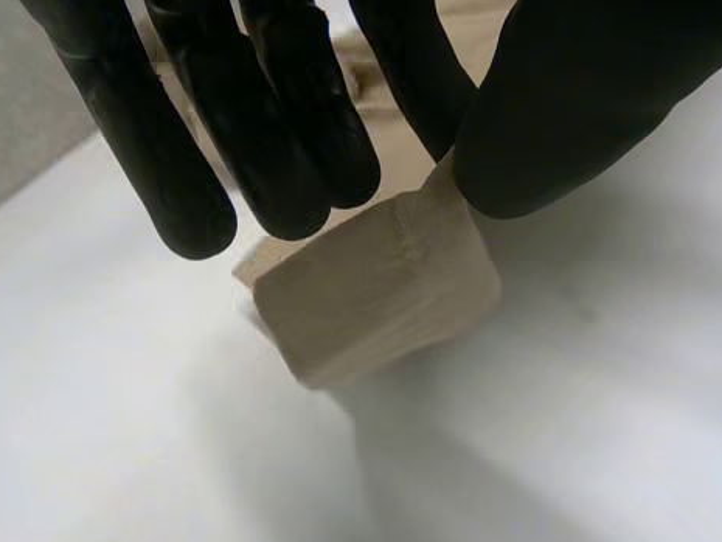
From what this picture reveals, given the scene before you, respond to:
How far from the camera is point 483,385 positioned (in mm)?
265

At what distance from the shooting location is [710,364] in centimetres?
23.4

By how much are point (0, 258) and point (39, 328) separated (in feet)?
0.597

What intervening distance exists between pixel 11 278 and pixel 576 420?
0.497 meters

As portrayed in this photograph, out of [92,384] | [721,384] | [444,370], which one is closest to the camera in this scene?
[721,384]

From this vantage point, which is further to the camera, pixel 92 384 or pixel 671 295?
pixel 92 384

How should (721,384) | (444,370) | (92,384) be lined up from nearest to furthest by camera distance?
(721,384) → (444,370) → (92,384)

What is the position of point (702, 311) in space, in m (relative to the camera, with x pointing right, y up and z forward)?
(0.139, -0.016, 0.249)

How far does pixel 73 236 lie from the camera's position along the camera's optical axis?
21.39 inches

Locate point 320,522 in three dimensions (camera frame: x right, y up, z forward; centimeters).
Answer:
(-1.7, -10.3, 25.4)

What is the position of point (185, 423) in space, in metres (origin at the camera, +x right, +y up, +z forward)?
(-0.092, -0.080, 0.323)

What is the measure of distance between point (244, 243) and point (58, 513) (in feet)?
0.624

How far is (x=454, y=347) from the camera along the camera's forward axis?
0.284 m

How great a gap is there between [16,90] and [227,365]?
542 mm

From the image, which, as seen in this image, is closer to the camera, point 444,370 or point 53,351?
point 444,370

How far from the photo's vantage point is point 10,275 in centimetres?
54.6

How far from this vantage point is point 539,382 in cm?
25.6

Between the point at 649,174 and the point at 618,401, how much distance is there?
0.128 m

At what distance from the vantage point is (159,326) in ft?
1.280

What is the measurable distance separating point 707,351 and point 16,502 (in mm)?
350

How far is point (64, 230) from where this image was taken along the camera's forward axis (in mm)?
562

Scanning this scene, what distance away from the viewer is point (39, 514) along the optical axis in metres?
0.323

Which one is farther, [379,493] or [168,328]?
[168,328]
